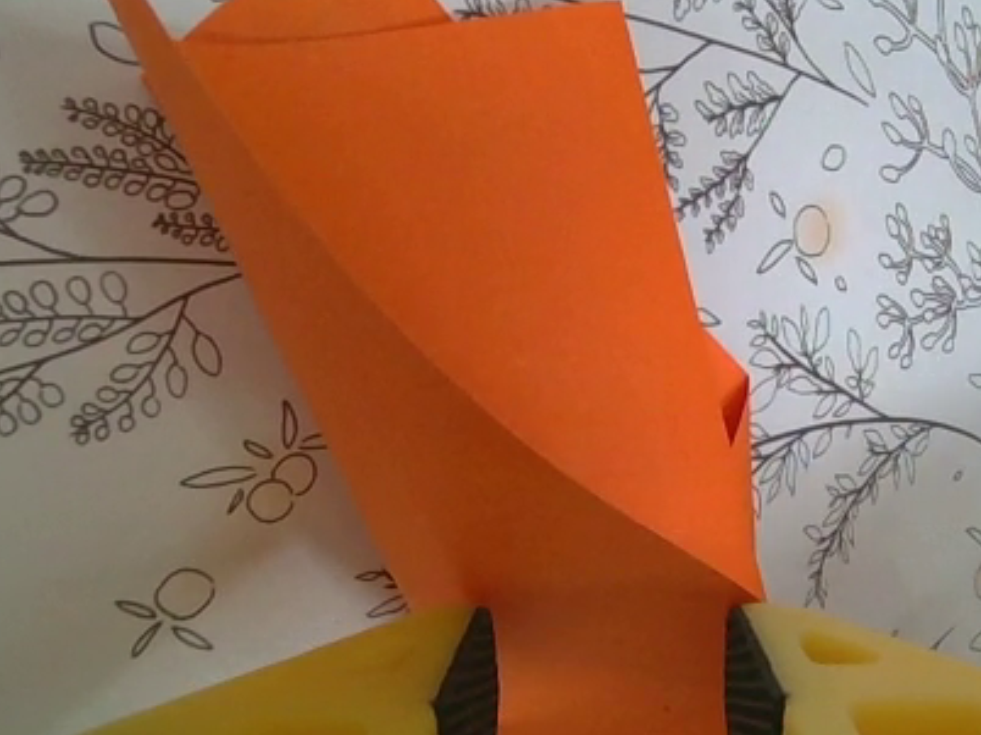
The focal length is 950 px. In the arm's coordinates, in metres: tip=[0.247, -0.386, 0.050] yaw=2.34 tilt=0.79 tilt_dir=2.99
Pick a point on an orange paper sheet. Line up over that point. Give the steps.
Orange paper sheet: at (435, 191)
Where the gripper would land: (574, 628)
Offset right in the image ~ -0.003 m
Offset up in the image ~ 0.047 m
Image right, in the arm's axes = (cos(yaw), sin(yaw)) = (cos(2.34), sin(2.34)) = (-0.696, 0.718)
Image up, in the arm's axes = (-sin(yaw), cos(yaw)) = (-0.718, -0.696)
Move = offset right * image right + offset up * image up = -0.003 * (-0.696, 0.718) + 0.047 * (-0.718, -0.696) = (-0.032, -0.035) m
Target = tip + move = (0.247, -0.386) + (-0.032, -0.035) = (0.215, -0.421) m
Distance to move = sqrt((-0.032)**2 + (-0.035)**2) = 0.047 m
Lined up to begin with (within 0.02 m)? 0.047 >= 0.02, so no
